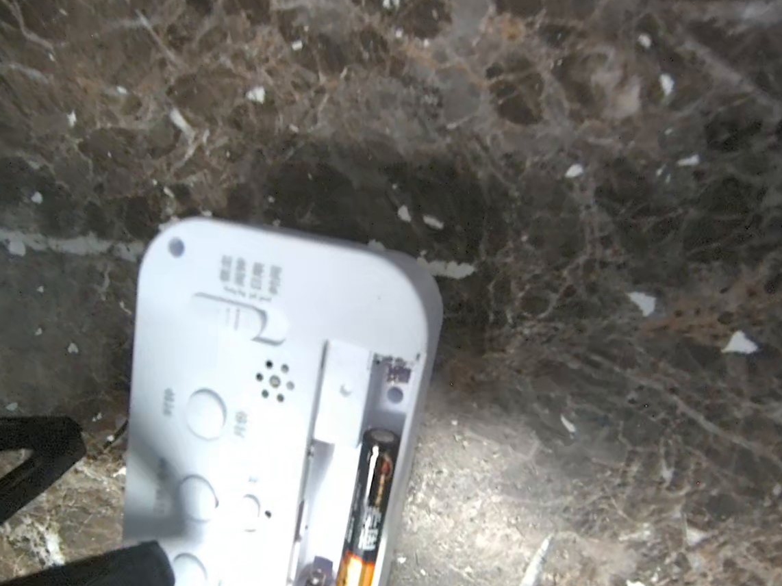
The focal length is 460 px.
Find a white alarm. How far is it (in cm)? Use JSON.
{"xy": [287, 328], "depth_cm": 10.9}
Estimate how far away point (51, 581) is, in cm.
9.6
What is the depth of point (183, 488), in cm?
12.4
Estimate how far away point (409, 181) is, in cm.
14.2
